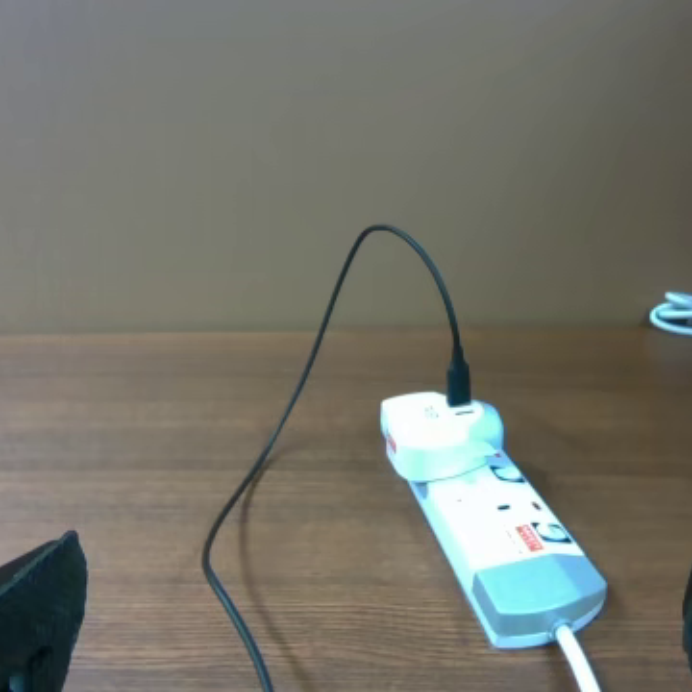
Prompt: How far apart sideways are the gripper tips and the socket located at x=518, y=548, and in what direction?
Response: right by 6.7cm

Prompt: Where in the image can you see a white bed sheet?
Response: I can't see the white bed sheet here.

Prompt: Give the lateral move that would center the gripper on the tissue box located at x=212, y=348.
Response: The camera can't see the tissue box from here.

